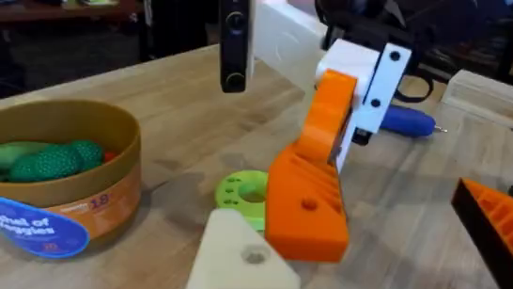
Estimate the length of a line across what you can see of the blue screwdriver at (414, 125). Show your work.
True size ≈ 4.5 cm
Endpoints: (411, 136), (419, 111)
Apparent size = √((419 - 411)² + (136 - 111)²) = 26 px
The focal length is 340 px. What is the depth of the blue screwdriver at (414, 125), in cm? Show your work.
Depth = focal length · true size / apparent size = 340 · 4.5 / 26 = 58.8 cm
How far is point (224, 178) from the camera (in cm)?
44.7
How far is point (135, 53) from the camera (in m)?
2.687
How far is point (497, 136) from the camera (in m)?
0.680
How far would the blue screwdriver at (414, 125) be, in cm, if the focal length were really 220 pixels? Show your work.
Depth = focal length · true size / apparent size = 220 · 4.5 / 26 = 38.1 cm
